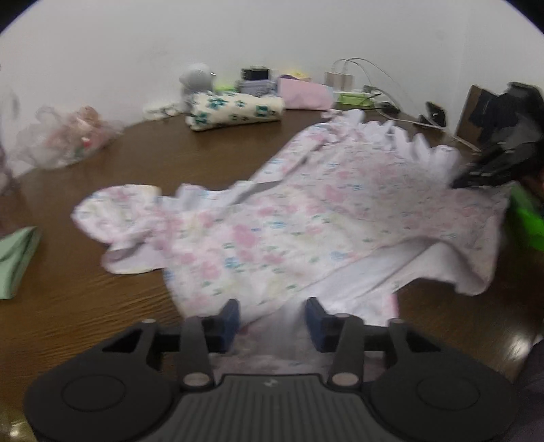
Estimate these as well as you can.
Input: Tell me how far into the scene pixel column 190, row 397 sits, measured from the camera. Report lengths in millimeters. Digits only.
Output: 48
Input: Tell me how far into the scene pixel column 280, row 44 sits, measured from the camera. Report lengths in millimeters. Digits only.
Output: 550
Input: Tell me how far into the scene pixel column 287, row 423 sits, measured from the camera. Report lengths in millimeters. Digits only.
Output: 41
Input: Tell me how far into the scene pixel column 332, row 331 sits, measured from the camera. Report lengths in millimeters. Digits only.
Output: 97
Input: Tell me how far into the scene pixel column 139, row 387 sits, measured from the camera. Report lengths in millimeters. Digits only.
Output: 47
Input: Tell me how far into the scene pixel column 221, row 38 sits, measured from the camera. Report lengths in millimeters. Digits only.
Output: 496
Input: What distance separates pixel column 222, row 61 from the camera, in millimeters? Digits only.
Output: 537
